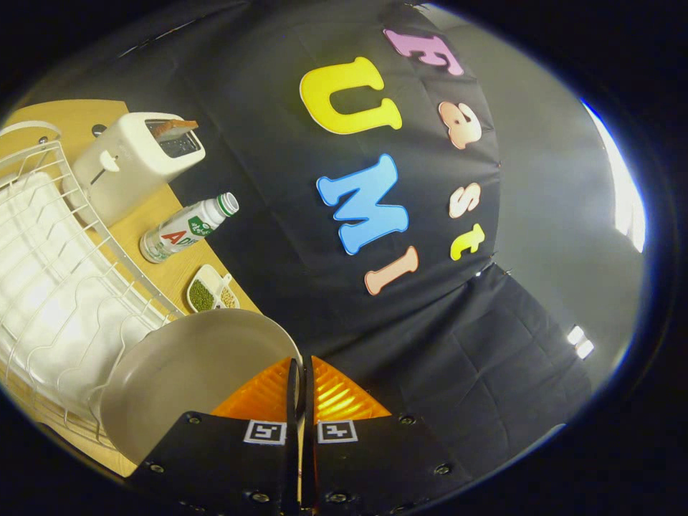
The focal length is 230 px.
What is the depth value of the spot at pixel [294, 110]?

about 55.1 centimetres

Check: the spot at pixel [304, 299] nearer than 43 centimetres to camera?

no

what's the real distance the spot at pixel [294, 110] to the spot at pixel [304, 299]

about 79.6 centimetres

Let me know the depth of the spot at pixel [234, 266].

about 75.6 centimetres

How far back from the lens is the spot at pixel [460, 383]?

about 81.4 centimetres

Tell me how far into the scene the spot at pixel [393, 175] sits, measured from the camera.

about 78.0 centimetres

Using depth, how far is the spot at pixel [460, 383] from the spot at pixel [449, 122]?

about 124.9 centimetres

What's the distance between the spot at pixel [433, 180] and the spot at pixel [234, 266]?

about 84.3 centimetres

